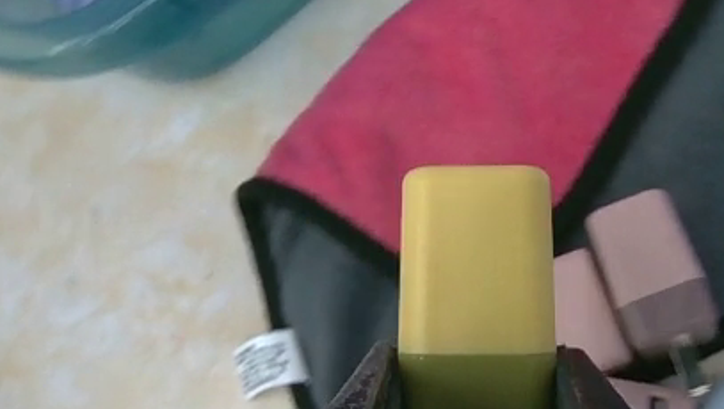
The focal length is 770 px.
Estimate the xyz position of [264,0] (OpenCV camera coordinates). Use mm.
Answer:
(-36, -79, 319)

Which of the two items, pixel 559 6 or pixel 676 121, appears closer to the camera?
pixel 676 121

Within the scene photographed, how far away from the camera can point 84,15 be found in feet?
0.908

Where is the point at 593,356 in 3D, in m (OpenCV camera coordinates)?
(0.072, 0.047, 0.229)

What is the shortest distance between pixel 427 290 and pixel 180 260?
0.227 m

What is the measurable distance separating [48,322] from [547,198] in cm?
28.4

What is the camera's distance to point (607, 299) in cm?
23.2

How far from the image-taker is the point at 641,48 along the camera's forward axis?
0.270 m

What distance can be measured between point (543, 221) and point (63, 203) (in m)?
0.292

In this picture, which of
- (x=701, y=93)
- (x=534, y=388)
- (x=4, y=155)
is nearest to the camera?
(x=534, y=388)

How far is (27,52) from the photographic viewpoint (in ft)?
0.936

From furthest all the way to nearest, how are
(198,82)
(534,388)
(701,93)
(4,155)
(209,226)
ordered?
(4,155)
(198,82)
(209,226)
(701,93)
(534,388)

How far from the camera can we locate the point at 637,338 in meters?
0.217

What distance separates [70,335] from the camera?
1.151 ft

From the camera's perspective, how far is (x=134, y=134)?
36.8 centimetres

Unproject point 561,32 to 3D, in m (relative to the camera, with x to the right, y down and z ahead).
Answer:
(0.074, -0.064, 0.281)

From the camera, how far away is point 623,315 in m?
0.218

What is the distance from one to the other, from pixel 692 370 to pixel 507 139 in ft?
0.356

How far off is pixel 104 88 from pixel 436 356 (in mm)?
297

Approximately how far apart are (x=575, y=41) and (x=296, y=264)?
13.6 centimetres

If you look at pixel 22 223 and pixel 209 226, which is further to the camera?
pixel 22 223

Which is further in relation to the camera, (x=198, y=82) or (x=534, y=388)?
(x=198, y=82)

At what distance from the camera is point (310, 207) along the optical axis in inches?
11.09
